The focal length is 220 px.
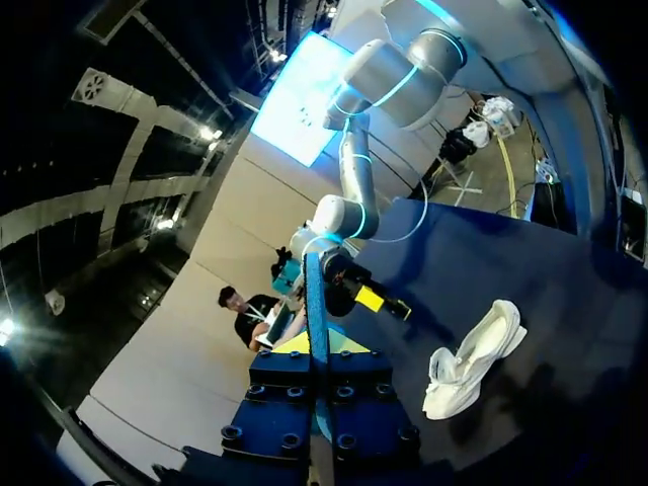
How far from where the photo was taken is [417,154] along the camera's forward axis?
2084 millimetres

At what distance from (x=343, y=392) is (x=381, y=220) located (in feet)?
3.64

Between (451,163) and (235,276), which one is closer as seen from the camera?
(451,163)

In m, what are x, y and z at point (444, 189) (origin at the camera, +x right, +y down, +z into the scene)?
(1.263, -0.598, 1.884)

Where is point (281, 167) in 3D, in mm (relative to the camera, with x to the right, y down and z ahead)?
(-408, -820, 2051)

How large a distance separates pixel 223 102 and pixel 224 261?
458.3 cm

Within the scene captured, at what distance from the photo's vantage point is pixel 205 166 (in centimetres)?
547.2

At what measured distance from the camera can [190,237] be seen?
6.26m

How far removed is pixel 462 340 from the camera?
1.309ft

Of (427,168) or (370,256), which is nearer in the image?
(370,256)

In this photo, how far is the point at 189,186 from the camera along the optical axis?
18.070 ft

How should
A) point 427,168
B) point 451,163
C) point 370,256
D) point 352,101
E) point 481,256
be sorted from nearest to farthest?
1. point 352,101
2. point 481,256
3. point 370,256
4. point 451,163
5. point 427,168

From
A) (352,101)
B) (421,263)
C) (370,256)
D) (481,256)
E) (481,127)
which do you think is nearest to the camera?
(352,101)

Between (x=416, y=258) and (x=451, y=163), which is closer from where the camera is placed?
(x=416, y=258)

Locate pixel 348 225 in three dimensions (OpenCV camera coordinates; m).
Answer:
(0.066, -0.056, 0.524)

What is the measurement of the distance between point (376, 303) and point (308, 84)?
1596 mm

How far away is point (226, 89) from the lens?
3.93 meters

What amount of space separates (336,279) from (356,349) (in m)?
0.29

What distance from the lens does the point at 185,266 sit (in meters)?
2.46

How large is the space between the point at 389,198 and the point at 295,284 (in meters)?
1.38

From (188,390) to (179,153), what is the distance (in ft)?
17.28

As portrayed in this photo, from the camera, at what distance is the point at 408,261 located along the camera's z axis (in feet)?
2.46

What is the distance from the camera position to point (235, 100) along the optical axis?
4514 millimetres
